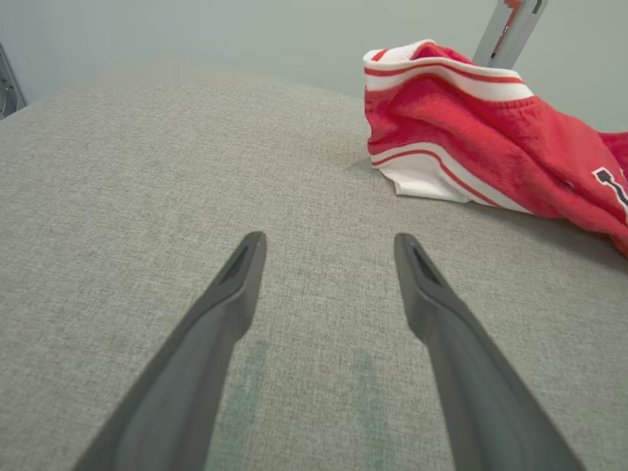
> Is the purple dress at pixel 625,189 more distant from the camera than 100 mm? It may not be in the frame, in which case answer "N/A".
N/A
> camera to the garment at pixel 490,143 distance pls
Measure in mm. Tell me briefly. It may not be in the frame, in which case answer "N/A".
Approximately 195 mm.
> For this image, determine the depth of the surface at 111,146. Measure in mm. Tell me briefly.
224 mm or so.
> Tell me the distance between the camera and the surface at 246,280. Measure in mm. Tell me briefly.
I'd estimate 85 mm.
